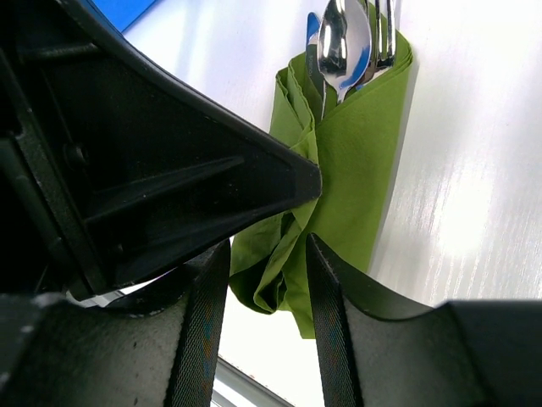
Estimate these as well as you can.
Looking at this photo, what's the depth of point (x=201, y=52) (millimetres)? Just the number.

280

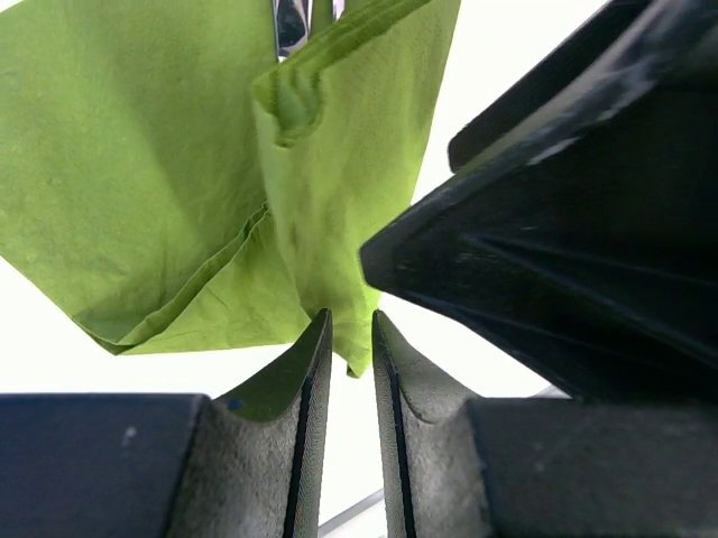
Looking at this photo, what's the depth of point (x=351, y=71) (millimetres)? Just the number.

126

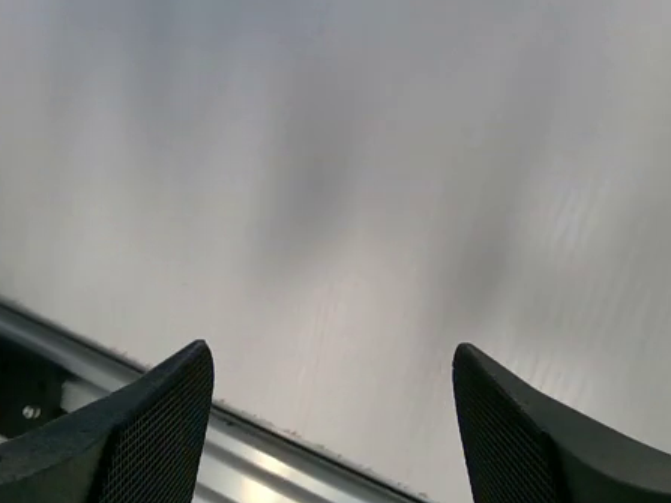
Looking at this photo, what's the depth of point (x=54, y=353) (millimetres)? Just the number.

400

